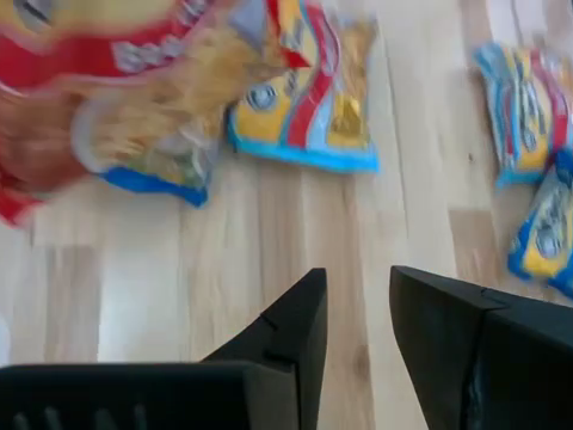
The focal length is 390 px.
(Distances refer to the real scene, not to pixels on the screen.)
Judging from the image, how far is the point at (371, 403) from the point at (365, 362)? 2.8 cm
What's the z-distance of the point at (244, 105) from the camera? 27.2 cm
Estimate the camera's range to the point at (542, 275). 29.6 cm
Estimate the camera's range to the point at (389, 179). 31.7 cm
